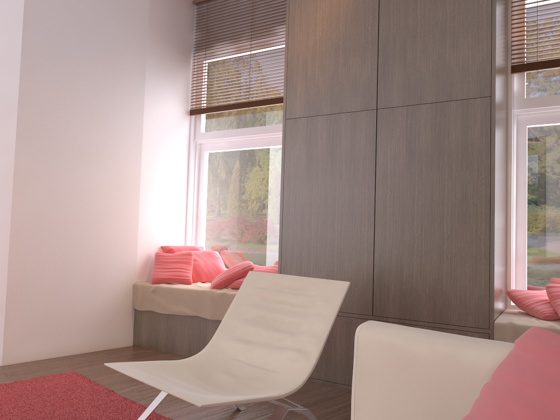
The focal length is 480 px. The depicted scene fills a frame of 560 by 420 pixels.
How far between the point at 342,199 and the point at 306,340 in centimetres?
124

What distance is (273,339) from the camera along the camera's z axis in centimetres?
236

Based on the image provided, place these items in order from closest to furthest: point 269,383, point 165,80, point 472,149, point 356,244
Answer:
point 269,383 < point 472,149 < point 356,244 < point 165,80

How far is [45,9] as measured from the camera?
11.9 ft

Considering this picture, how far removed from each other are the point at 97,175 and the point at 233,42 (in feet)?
5.71

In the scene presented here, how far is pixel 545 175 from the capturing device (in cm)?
324

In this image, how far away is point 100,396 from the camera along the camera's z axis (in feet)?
9.11

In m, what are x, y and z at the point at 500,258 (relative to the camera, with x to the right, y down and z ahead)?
(1.33, 0.29, 2.93)

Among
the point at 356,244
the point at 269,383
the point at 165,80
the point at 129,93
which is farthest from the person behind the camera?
the point at 165,80

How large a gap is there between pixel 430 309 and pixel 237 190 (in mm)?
2244

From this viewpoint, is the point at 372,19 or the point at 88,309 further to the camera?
the point at 88,309

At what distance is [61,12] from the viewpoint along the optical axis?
3.71 m

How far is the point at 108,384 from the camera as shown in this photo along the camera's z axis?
304 cm

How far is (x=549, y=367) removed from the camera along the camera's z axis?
0.81 meters

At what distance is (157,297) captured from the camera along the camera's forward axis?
13.0 feet

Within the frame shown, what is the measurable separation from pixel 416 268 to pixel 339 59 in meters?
1.48

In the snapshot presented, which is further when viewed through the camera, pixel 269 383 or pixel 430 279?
pixel 430 279

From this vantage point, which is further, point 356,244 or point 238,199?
point 238,199

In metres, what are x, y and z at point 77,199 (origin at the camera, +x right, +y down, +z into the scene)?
(-1.58, -0.08, 3.78)

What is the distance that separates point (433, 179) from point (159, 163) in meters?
2.50

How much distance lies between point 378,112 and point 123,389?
234 cm

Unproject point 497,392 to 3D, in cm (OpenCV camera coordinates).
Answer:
(38, 32, 85)

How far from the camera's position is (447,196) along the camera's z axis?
9.39ft
